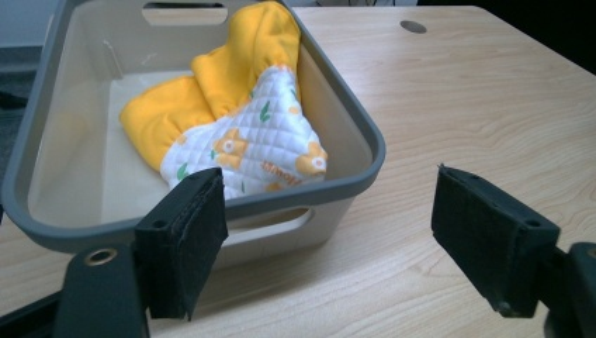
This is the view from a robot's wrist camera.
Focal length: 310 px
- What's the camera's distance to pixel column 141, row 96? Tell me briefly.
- 26.5 centimeters from the camera.
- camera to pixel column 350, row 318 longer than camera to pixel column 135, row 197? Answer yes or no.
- No
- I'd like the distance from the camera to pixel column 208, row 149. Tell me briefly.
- The camera is 22.7 centimeters from pixel column 208, row 149.
